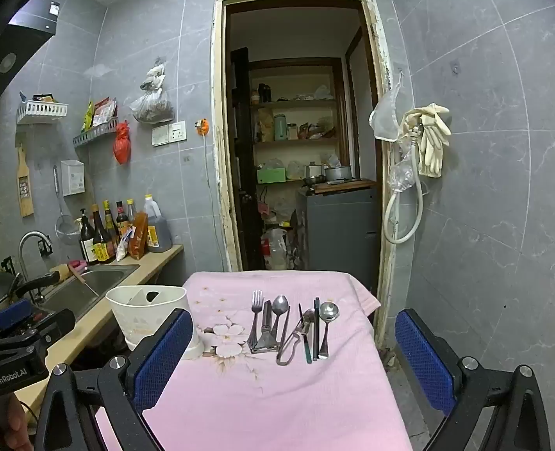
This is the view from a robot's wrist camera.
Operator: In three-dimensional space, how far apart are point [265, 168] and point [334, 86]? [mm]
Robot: 1003 millimeters
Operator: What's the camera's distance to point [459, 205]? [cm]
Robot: 60.6 centimeters
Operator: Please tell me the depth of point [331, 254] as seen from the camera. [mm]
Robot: 1380 millimeters
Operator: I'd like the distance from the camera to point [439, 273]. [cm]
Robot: 73.2 centimeters
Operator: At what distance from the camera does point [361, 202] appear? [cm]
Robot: 131.7 centimeters
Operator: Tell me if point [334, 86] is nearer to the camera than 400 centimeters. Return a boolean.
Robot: true
